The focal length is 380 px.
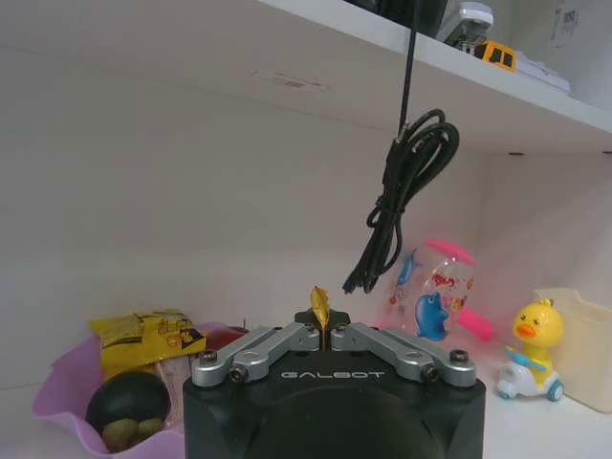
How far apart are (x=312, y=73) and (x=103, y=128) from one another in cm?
22.1

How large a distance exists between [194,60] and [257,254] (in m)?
0.25

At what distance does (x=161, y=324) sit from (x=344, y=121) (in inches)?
13.76

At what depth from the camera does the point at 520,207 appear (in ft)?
2.10

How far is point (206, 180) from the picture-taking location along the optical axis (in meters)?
0.44

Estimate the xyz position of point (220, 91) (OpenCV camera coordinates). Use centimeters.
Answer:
(-9.1, -15.8, 41.8)

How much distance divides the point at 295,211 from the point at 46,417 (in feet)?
1.11

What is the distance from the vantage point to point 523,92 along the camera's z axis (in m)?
0.32

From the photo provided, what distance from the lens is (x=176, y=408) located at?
1.067 feet

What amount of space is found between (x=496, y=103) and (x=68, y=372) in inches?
18.01

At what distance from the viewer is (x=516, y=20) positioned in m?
0.66

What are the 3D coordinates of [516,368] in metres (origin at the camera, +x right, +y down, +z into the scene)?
(0.265, 0.168, 0.461)

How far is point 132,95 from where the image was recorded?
15.20 inches

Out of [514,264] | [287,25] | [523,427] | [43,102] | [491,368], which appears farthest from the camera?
[514,264]

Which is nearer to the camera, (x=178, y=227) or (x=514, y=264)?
(x=178, y=227)

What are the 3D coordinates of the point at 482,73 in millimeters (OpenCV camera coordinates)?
(142, -126, 294)

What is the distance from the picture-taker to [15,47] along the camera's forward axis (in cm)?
32.8

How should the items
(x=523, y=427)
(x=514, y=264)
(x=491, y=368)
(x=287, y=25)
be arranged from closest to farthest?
1. (x=287, y=25)
2. (x=523, y=427)
3. (x=491, y=368)
4. (x=514, y=264)

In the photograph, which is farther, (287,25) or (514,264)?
(514,264)

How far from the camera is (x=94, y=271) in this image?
398 millimetres

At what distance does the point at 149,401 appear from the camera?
0.989ft

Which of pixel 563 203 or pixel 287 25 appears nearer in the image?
pixel 287 25

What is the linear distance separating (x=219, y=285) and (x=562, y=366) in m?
0.46
